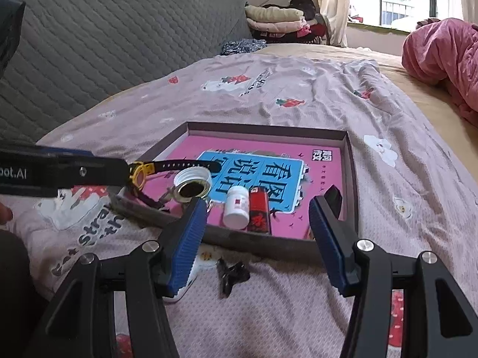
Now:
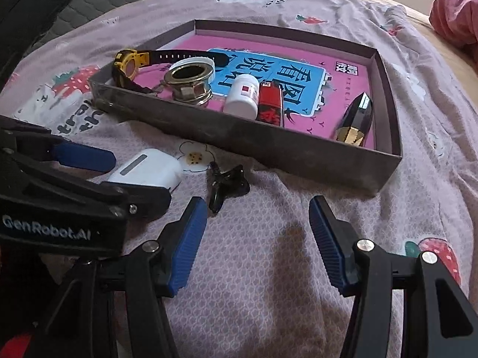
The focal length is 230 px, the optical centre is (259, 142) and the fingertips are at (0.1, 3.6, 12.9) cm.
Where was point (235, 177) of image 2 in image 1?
[238, 270]
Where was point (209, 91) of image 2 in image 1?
[209, 202]
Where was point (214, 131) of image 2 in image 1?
[218, 238]
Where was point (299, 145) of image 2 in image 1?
[281, 244]
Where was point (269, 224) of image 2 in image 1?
[267, 299]
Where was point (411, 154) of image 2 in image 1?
[376, 229]
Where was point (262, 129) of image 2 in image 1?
[254, 236]
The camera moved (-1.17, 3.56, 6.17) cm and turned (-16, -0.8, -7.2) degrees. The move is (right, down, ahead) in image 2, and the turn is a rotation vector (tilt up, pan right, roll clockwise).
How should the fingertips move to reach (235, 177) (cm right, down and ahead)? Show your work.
Same point in image 1: (238, 270)
Lens distortion: too large to triangulate
Depth by eye ≈ 15.5 cm
Right of the camera = (x - centre x) * depth / focal length = (235 - 259) * 15.5 / 230 = -1.6 cm
Down from the camera = (y - centre y) * depth / focal length = (177 - 142) * 15.5 / 230 = 2.4 cm
Offset = (right, down, depth) - fingertips = (-1.6, 2.4, 15.5) - (0.1, 3.6, 12.9) = (-1.7, -1.2, 2.6) cm
Between the fingers? no
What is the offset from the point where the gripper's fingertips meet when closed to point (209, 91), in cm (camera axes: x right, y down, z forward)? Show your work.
Same point in image 1: (209, 202)
Lens distortion: too large to triangulate
Depth by eye ≈ 19.9 cm
Right of the camera ≈ -4.5 cm
Down from the camera ≈ -4.6 cm
Offset = (right, down, depth) - fingertips = (-4.5, -4.6, 19.9) - (0.1, 3.6, 12.9) = (-4.6, -8.2, 7.0) cm
Between the fingers? no
